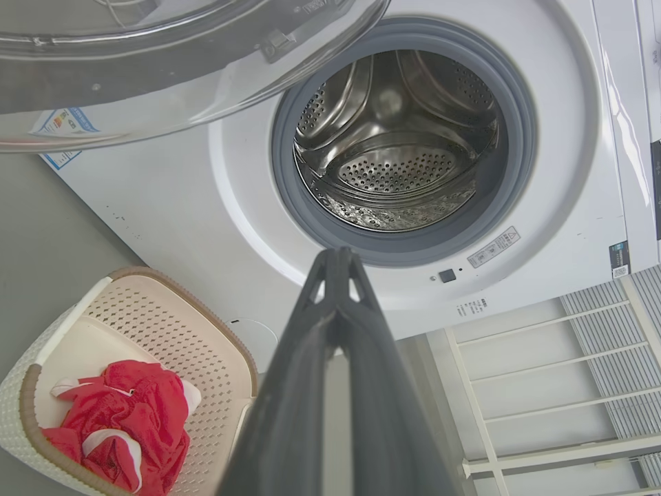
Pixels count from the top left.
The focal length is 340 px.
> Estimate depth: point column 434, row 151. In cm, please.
79.0 cm
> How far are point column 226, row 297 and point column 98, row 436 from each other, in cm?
27.1 cm
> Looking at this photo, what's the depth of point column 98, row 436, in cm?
39.5 cm
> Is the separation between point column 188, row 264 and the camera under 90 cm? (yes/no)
Yes
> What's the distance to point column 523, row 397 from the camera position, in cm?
197.9 cm
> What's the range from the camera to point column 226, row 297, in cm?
62.0 cm
